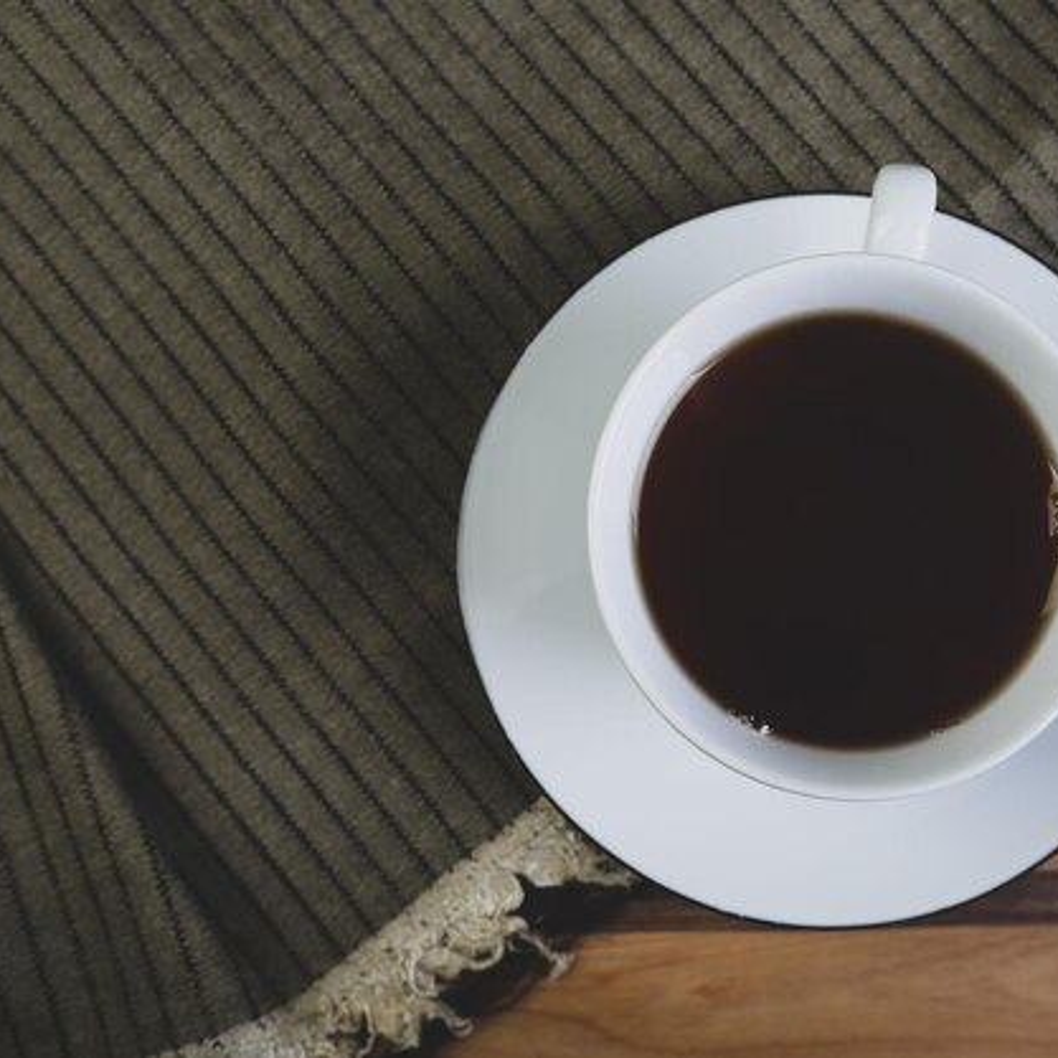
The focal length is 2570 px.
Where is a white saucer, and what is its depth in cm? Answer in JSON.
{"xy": [673, 775], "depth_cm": 50.7}
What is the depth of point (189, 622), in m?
0.525
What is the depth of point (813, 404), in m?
0.492
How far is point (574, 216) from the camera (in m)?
0.531
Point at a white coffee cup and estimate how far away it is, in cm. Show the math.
Position in the image: (1003, 353)
Edge pixels: (881, 171), (881, 795)
Span in the image = 795 - 171 = 624 px
Actual span ≈ 11.4 cm
Distance = focal length · actual span / span in the image = 2570 · 11.4 / 624 = 47.0 cm
